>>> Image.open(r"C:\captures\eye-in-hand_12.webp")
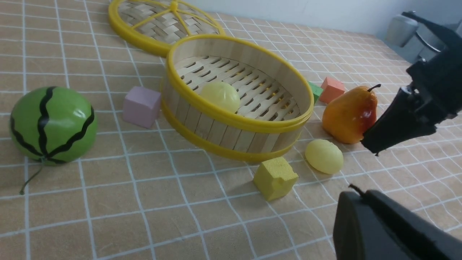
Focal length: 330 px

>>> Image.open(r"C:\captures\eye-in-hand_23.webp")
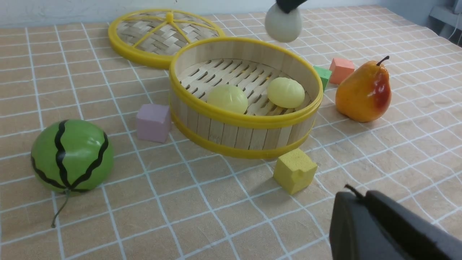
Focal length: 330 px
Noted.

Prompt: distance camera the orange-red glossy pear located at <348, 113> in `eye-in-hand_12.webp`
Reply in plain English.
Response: Its depth is about 19.7 inches.

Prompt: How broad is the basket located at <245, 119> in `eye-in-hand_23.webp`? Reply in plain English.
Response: 7.7 inches

